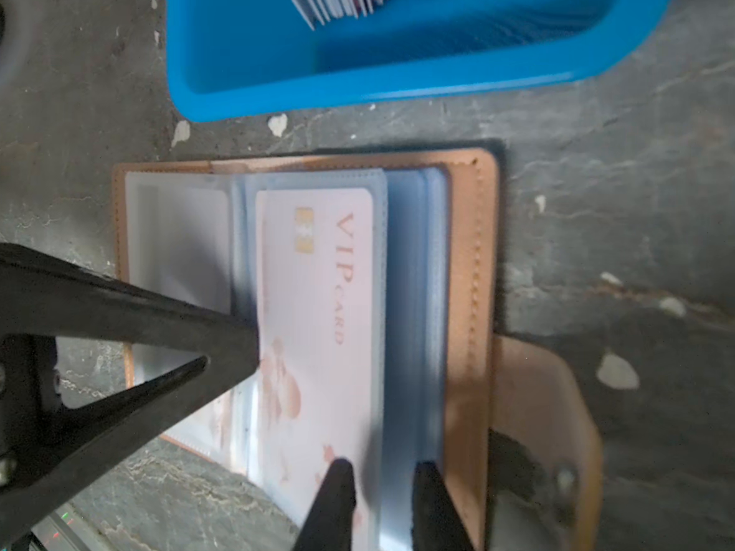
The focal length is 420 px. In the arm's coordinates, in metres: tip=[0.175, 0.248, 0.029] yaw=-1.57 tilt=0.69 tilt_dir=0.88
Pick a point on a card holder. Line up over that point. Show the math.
Card holder: at (471, 268)
Going straight down, the gripper lands at: (420, 450)
Gap right in the image ≈ 0.011 m
Gap up in the image ≈ 0.044 m
Image right, in the arm's axes = (cos(yaw), sin(yaw)) = (cos(-1.57), sin(-1.57)) = (0.001, -1.000)
Image up, in the arm's axes = (-sin(yaw), cos(yaw)) = (1.000, 0.001)
Move = gap right × image right + gap up × image up = 0.011 × (0.001, -1.000) + 0.044 × (1.000, 0.001) = (0.044, -0.011) m
New position = tip + move = (0.175, 0.248) + (0.044, -0.011) = (0.219, 0.237) m
Length of the move = √(0.044² + (-0.011)²) = 0.045 m
Lined up before the move (within 0.02 m)? 0.045 ≥ 0.02, so no
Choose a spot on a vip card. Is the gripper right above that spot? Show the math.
Vip card: at (317, 319)
Going straight down, the gripper lands at: (420, 450)
Gap right in the image ≈ -0.028 m
Gap up in the image ≈ 0.030 m
Image right, in the arm's axes = (cos(yaw), sin(yaw)) = (cos(-1.57), sin(-1.57)) = (0.001, -1.000)
Image up, in the arm's axes = (-sin(yaw), cos(yaw)) = (1.000, 0.001)
Move = gap right × image right + gap up × image up = -0.028 × (0.001, -1.000) + 0.030 × (1.000, 0.001) = (0.030, 0.028) m
New position = tip + move = (0.175, 0.248) + (0.030, 0.028) = (0.205, 0.276) m
Length of the move = √(0.030² + 0.028²) = 0.041 m
Lined up (within 0.02 m)? 0.041 ≥ 0.02, so no
